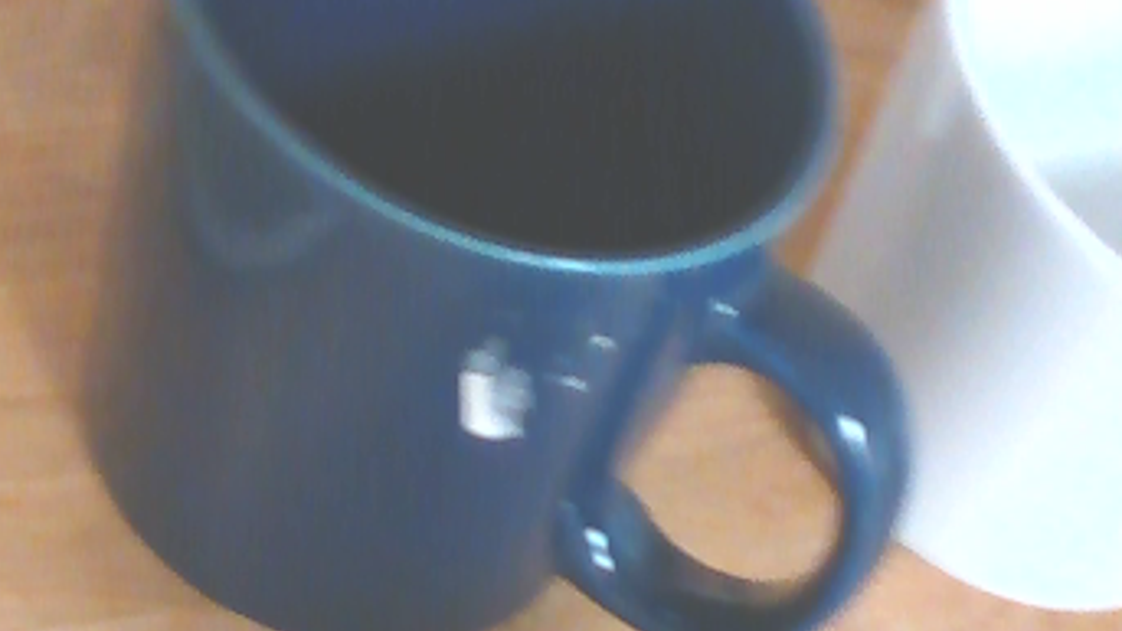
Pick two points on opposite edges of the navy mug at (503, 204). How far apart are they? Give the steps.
True size ≈ 9.0 cm
Edges: (124, 194), (798, 213)
Size in the image = sqrt((798 - 124)^2 + (213 - 194)^2) = 674 px
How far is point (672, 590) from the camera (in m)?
0.307
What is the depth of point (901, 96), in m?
0.324
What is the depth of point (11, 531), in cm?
30.5
